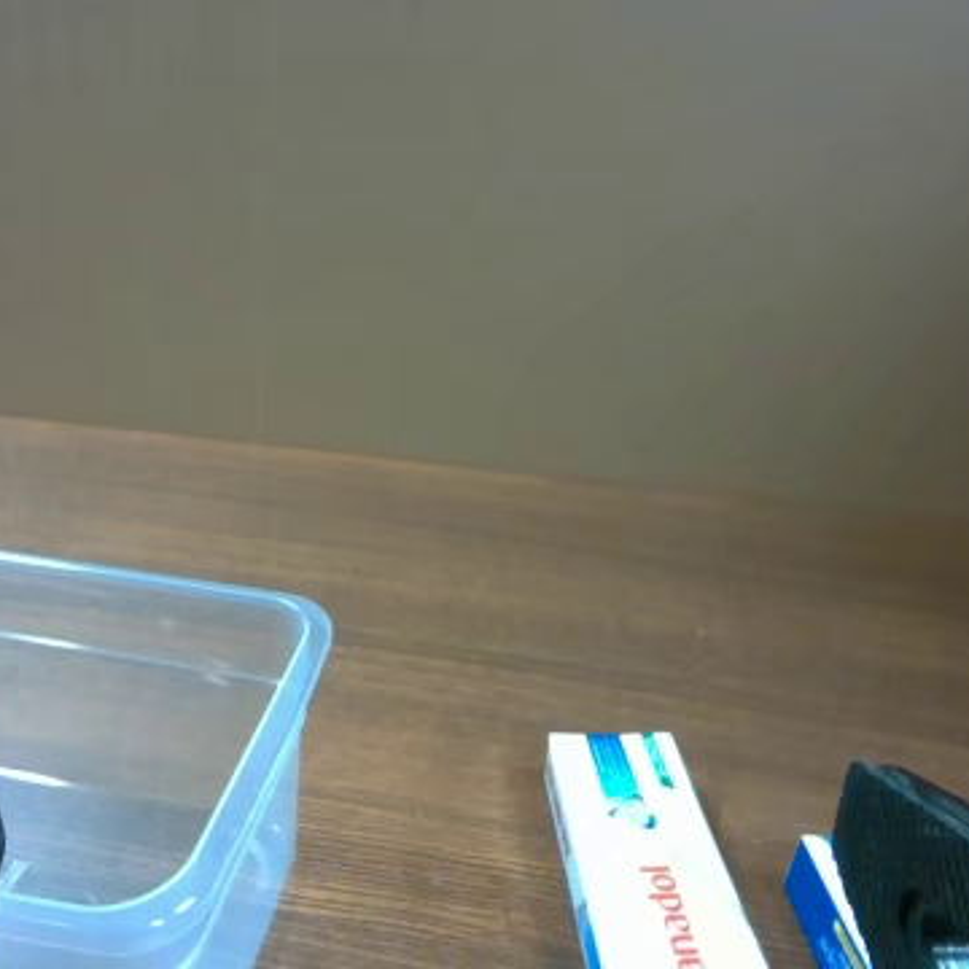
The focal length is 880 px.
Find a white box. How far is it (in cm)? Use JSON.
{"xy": [655, 900], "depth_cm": 28.5}
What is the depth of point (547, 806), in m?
0.35
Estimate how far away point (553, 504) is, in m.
0.60
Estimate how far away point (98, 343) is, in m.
0.64
